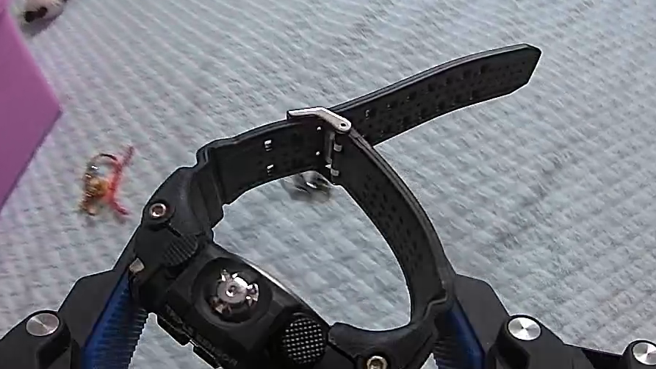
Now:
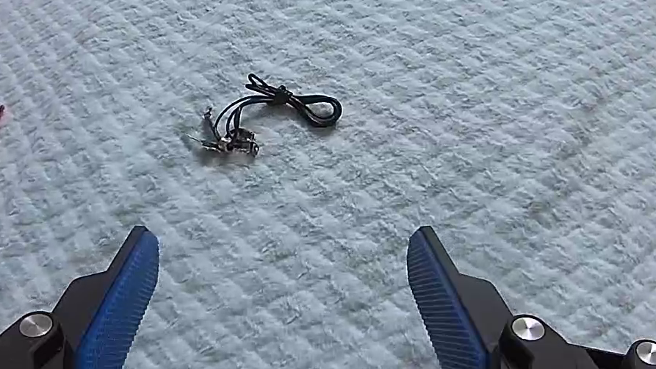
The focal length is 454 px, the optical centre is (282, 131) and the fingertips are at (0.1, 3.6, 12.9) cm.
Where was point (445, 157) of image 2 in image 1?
[448, 202]
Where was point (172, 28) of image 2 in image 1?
[266, 100]
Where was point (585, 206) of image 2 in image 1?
[537, 237]
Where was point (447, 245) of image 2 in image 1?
[445, 256]
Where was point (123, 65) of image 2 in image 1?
[231, 126]
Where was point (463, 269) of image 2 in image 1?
[460, 271]
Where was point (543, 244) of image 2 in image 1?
[506, 258]
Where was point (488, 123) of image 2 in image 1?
[478, 181]
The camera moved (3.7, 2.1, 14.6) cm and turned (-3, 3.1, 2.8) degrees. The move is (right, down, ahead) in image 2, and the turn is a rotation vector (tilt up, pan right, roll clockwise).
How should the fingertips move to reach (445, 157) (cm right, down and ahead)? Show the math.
In image 1: (448, 202)
Lens distortion: too large to triangulate
Estimated depth ≈ 23.5 cm
Right of the camera ≈ 8.8 cm
Down from the camera ≈ 1.4 cm
Offset = (right, down, depth) - fingertips = (8.8, 1.4, 23.5) - (0.1, 3.6, 12.9) = (8.7, -2.2, 10.6) cm
Between the fingers? no
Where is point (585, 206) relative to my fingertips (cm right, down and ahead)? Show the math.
In image 1: (537, 237)
Lens distortion: noticeable, but triangulation still works here
Corrected for the turn = (537, 237) rotated by (3, -3.1, -2.8) degrees = (507, 198)
Shift in x = 507 - 585 = -78 px
Pixels from centre = 507 - 282 = 225 px
Depth = (focal length · move right - pixels from centre · move ahead) / shift = (454 · 3.7 - 225 · 14.6) / (-78) = (1679.8 - 3285) / (-78) = -1605.2 / (-78) = 20.6 cm
Right of the camera ≈ 16.7 cm
Down from the camera ≈ 4.1 cm
Offset = (right, down, depth) - fingertips = (16.7, 4.1, 20.6) - (0.1, 3.6, 12.9) = (16.6, 0.5, 7.7) cm
Between the fingers? no
